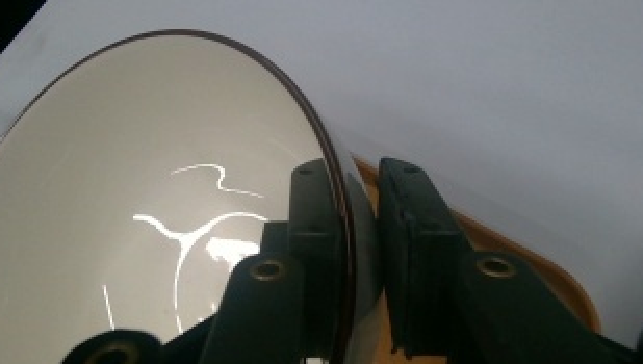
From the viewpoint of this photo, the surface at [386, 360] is 237 millimeters away.
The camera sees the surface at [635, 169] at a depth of 235 millimeters.
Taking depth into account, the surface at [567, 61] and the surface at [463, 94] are 62 millimeters apart.
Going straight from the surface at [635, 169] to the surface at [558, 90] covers 60 millimeters.
